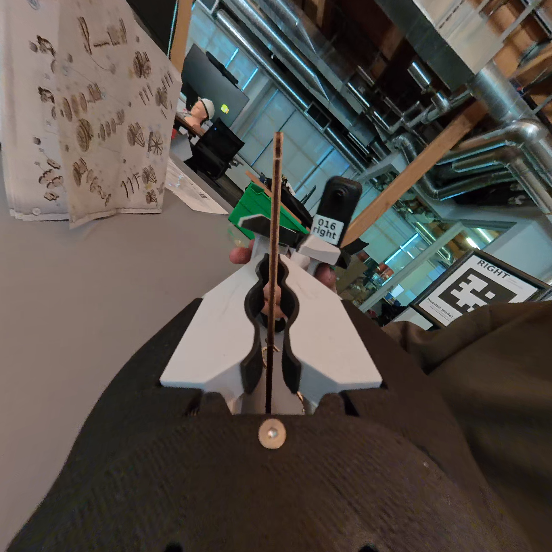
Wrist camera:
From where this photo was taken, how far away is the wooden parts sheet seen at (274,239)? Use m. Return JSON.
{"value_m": 0.104}
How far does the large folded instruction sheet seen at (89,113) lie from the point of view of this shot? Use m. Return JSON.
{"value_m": 0.168}
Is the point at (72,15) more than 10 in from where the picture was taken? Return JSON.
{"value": false}
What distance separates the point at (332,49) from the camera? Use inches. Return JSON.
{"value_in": 150.2}
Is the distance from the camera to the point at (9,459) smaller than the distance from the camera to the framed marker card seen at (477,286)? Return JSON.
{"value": true}
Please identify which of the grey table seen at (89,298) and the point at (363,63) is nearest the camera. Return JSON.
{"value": "grey table seen at (89,298)"}
